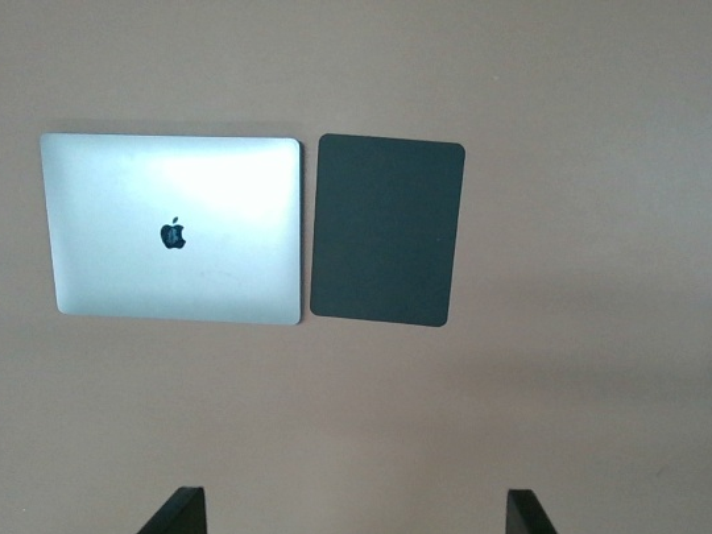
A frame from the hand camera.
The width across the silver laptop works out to 21.0 cm.
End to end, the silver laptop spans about 30.4 cm.
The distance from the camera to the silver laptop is 59.4 cm.
